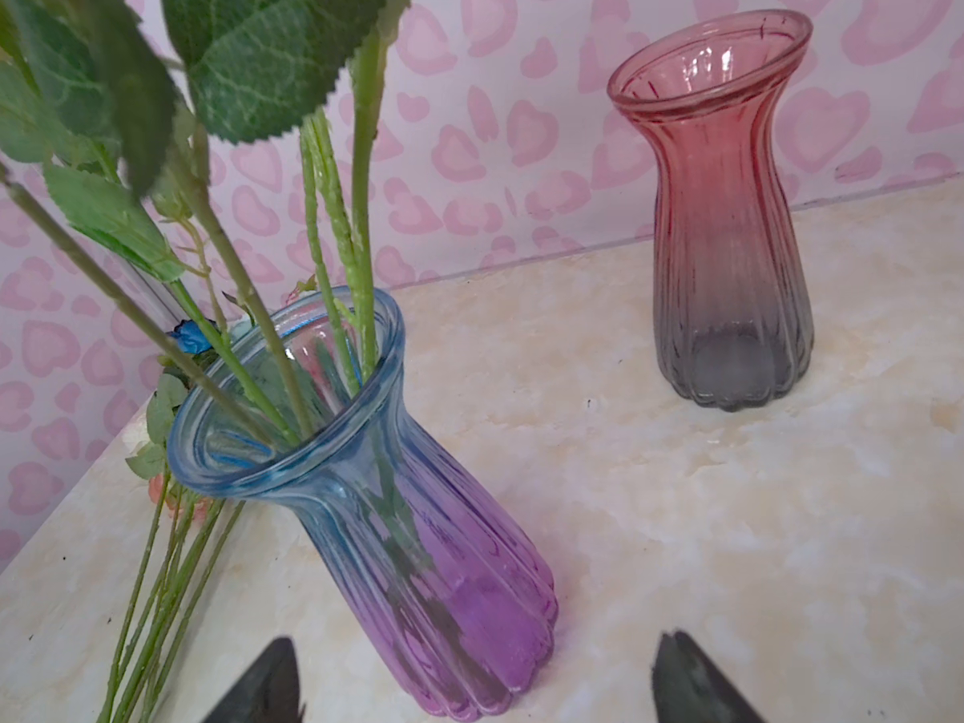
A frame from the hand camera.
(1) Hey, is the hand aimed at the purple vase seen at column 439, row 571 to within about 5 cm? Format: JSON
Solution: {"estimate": false}
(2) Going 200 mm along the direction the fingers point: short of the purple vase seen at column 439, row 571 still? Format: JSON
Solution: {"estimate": false}
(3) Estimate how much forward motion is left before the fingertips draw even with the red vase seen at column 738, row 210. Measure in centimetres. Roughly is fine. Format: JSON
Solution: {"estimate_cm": 24}
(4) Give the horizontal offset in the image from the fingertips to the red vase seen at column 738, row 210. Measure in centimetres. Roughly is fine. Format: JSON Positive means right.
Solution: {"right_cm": 15}
